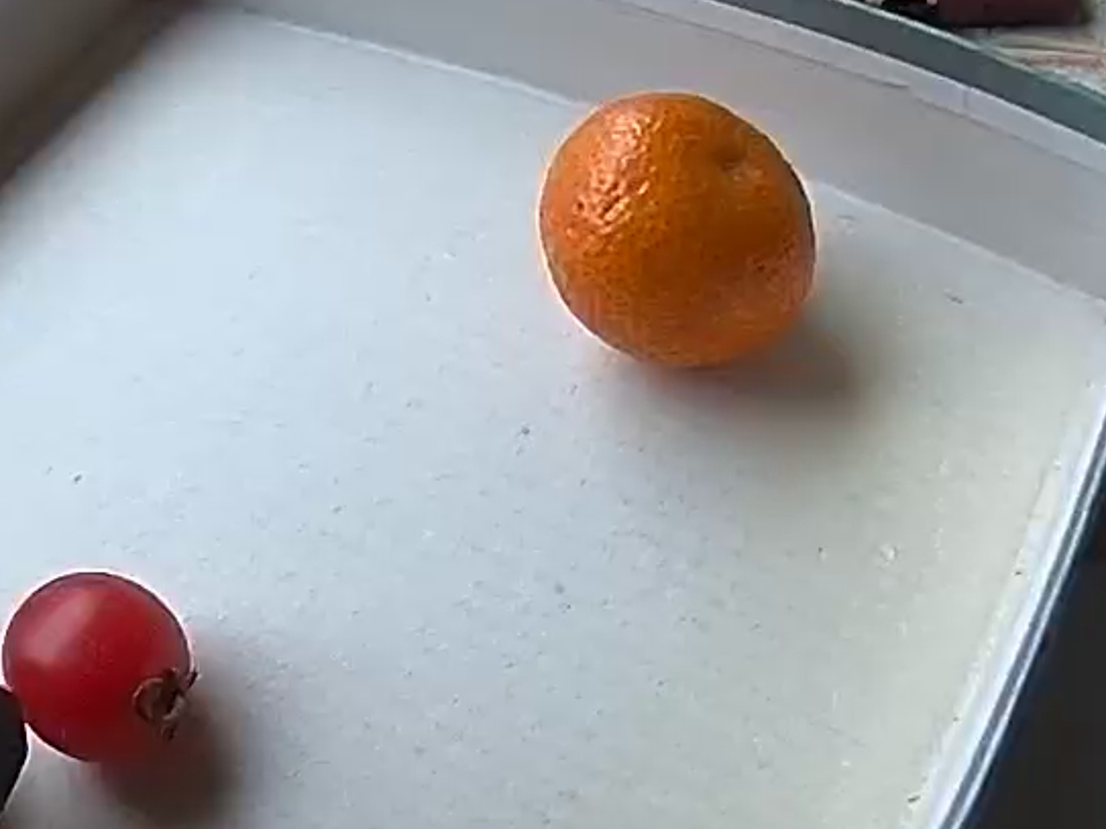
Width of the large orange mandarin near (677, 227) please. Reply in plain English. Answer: Maybe 3.6 centimetres.
